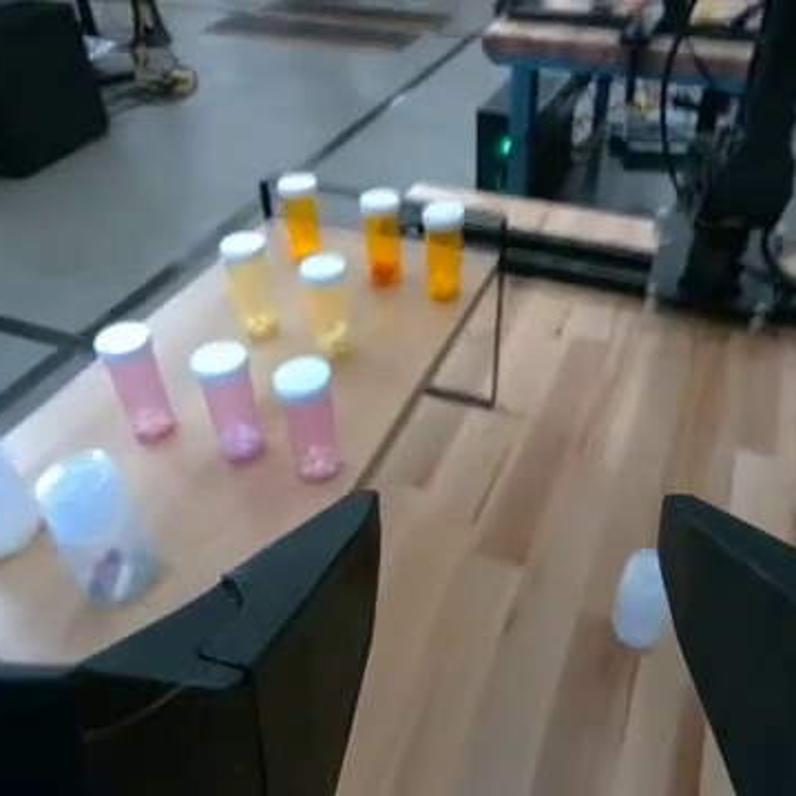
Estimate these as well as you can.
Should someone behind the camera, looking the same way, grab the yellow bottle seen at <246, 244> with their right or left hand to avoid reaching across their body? left
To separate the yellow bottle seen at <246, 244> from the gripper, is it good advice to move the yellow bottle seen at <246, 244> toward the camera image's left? yes
